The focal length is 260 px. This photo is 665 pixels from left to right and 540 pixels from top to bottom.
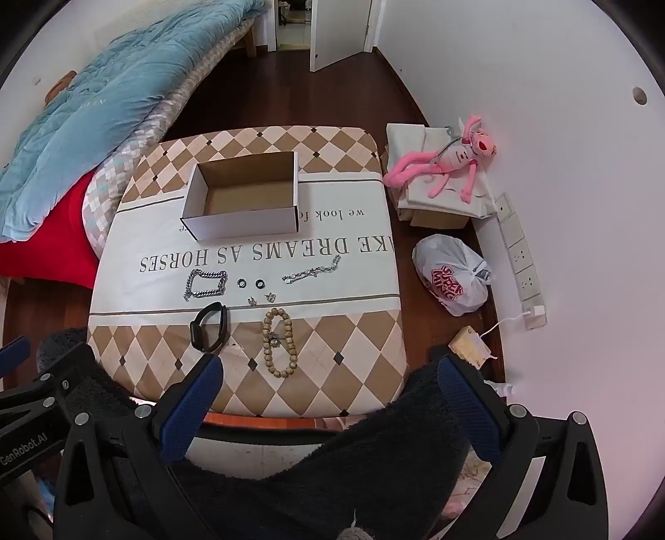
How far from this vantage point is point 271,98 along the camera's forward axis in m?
1.227

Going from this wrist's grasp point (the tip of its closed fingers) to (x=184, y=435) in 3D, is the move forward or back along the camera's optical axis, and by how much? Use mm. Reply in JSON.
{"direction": "back", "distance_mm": 62}

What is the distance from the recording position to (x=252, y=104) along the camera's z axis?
1200 millimetres

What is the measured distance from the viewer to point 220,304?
13.58 inches

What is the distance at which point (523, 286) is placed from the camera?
0.631m

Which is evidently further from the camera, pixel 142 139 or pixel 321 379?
pixel 142 139

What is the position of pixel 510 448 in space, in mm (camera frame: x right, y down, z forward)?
(51, 47, 47)

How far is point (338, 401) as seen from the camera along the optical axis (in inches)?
12.89

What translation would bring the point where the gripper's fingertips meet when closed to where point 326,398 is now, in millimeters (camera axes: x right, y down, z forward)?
(-6, 123, 198)

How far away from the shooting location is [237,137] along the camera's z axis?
48.3 cm

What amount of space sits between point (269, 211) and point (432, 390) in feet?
1.118

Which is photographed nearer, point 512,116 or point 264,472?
point 264,472

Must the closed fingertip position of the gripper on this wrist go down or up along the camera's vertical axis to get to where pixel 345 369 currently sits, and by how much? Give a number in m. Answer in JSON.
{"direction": "down", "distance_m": 0.084}

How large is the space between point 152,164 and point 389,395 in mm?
680

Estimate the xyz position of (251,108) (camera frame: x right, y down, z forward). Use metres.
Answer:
(-0.458, -1.012, 1.183)

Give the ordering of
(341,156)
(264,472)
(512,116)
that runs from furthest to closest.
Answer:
(512,116) > (341,156) > (264,472)

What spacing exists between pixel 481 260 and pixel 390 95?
4.329 feet

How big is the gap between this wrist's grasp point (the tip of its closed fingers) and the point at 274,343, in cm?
23.3

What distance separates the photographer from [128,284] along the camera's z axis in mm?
356

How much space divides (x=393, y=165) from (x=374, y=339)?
27.24 inches

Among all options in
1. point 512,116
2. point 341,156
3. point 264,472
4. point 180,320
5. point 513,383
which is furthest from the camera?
point 513,383

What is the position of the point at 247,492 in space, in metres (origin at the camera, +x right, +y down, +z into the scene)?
(-0.105, 0.268, 0.232)

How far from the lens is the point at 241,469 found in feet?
0.951

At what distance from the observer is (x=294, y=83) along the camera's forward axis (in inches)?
51.38

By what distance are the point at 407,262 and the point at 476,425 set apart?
34.30 inches

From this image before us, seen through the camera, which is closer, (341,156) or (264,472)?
(264,472)

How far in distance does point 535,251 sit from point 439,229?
414 mm
